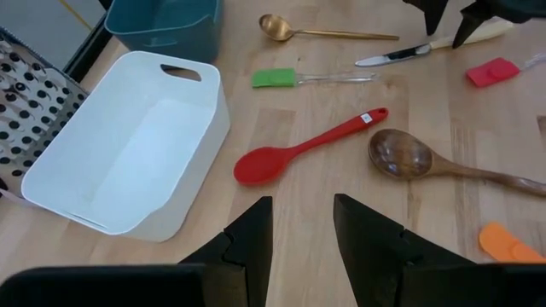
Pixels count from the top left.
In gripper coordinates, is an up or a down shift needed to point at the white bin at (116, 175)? Down.
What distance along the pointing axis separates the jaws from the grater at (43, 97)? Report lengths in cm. 18 centimetres.
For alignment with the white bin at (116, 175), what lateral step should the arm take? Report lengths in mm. 209 millimetres left.
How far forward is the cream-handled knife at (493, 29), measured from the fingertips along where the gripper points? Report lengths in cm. 32 centimetres.
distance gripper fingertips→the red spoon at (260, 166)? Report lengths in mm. 208 millimetres.
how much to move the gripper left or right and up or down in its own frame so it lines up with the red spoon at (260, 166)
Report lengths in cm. 3 centimetres left / 6 centimetres down.
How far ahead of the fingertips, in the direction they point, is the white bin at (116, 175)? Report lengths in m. 0.22 metres.
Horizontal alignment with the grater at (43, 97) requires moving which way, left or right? Left.
